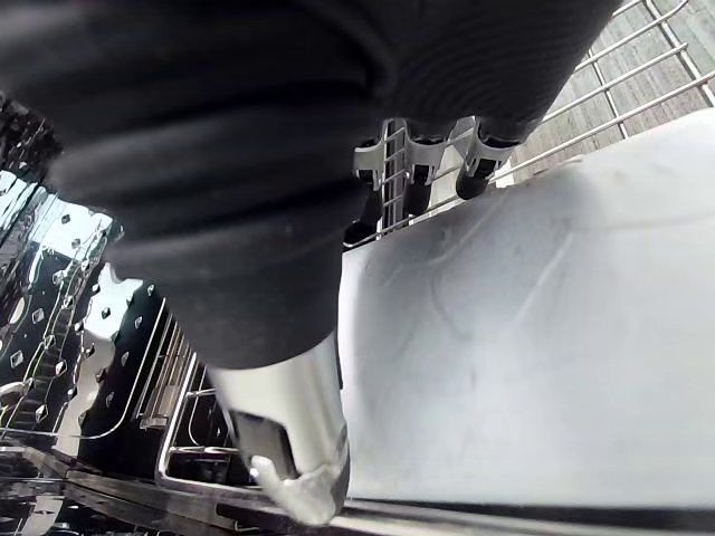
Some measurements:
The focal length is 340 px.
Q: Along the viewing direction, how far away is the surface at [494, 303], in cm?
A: 10.0 centimeters
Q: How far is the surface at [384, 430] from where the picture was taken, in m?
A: 0.105 meters
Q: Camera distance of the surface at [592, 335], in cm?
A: 8.3 centimeters
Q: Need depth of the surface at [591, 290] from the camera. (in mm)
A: 87 millimeters
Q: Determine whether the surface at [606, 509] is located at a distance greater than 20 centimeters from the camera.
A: Nope
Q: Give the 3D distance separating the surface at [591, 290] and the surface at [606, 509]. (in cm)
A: 4.9 centimeters
